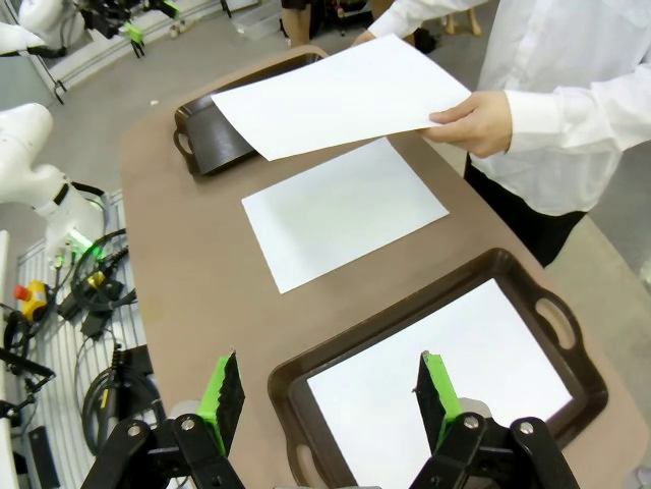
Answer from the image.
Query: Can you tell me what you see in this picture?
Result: I see a person in a white shirt holding a white sheet over a brown table, with another sheet lying on the table, two dark trays, one of them with a white sheet in it, and robot arms and cables off to the left.
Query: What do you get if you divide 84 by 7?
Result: 84 divided by 7 is 12.
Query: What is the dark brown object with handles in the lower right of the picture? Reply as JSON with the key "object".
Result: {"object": "tray"}
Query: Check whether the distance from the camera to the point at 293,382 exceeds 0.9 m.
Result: no
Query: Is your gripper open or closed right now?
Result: My gripper is open.
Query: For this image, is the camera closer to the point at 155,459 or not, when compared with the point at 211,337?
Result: yes
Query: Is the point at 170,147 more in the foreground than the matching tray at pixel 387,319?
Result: no
